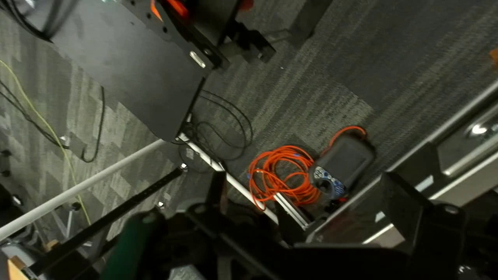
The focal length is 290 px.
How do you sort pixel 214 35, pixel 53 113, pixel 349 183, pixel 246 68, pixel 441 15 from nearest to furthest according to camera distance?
1. pixel 214 35
2. pixel 441 15
3. pixel 349 183
4. pixel 246 68
5. pixel 53 113

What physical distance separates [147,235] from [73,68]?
6.655 ft

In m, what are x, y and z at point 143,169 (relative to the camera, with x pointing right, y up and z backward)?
(-0.699, -0.186, -1.867)

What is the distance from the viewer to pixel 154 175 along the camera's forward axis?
1.836 meters

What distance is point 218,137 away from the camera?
1.471 meters

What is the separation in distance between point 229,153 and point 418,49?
92.4cm

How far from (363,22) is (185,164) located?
1146 millimetres

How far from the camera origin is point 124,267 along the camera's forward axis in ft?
0.274

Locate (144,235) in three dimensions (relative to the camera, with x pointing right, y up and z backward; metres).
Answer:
(-0.036, -0.032, -0.097)

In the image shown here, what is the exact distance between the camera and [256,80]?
1251 mm

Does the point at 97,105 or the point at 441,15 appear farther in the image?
the point at 97,105

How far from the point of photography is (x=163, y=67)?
36.6 centimetres

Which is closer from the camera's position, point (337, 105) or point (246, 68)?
point (337, 105)

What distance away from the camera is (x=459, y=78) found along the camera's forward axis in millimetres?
917

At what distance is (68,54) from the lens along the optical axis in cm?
44.1

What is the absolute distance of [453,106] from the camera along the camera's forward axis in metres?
0.953

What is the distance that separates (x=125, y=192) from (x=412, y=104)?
1912 millimetres

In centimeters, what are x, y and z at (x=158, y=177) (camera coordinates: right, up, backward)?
(-58.4, -23.2, -182.5)

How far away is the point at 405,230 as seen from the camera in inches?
5.27

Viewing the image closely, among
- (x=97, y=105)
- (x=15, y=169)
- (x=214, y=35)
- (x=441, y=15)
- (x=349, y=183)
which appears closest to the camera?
(x=214, y=35)

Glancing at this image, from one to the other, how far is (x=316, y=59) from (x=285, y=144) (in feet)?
1.307

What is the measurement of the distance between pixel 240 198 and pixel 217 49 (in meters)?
1.322
